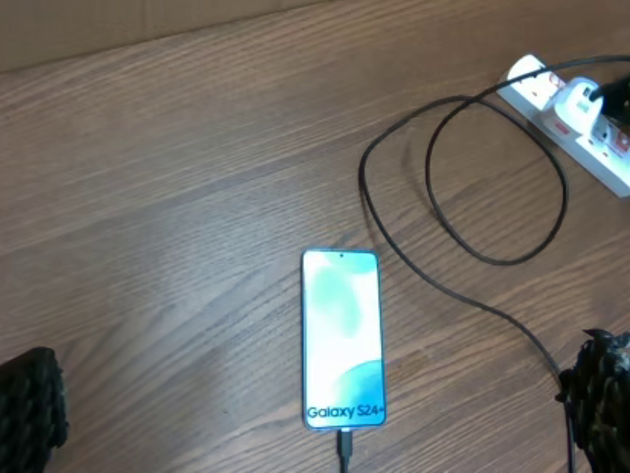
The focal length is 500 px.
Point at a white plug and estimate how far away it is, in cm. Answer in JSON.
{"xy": [554, 104], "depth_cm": 54.4}
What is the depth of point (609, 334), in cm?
53.3
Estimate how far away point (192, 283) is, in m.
0.445
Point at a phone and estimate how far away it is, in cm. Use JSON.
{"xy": [343, 391], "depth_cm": 44.3}
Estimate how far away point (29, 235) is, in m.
0.424
